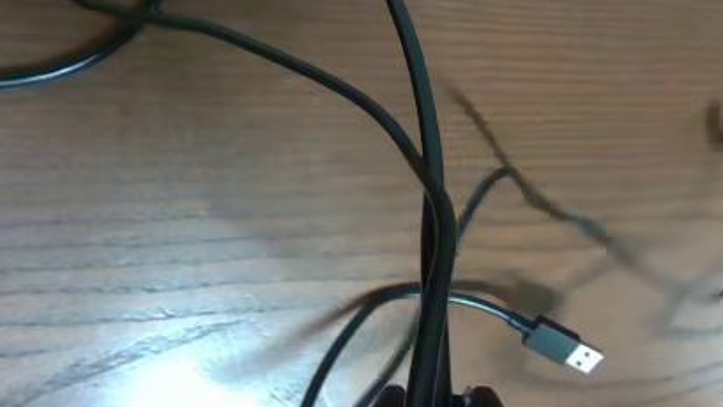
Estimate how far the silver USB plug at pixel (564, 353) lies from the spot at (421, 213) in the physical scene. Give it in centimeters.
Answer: About 10.2 centimeters
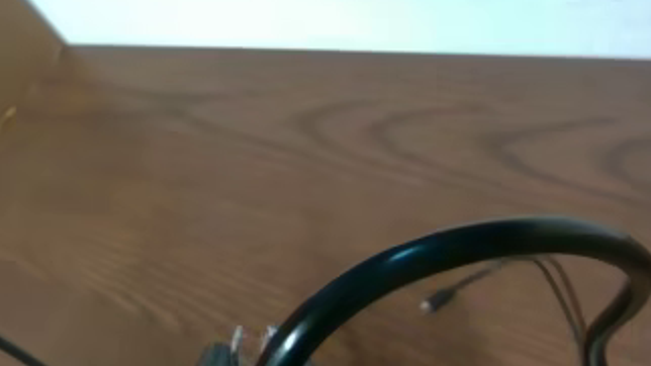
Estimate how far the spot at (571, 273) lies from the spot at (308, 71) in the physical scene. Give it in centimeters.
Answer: About 36.5 centimeters
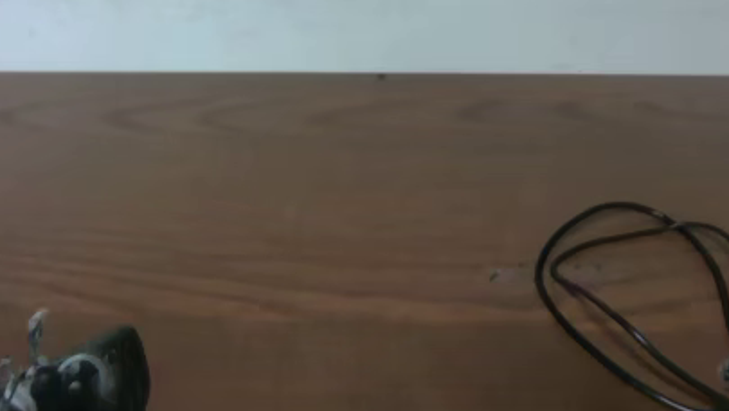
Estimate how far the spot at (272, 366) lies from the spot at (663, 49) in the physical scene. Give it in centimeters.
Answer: About 48.5 centimeters
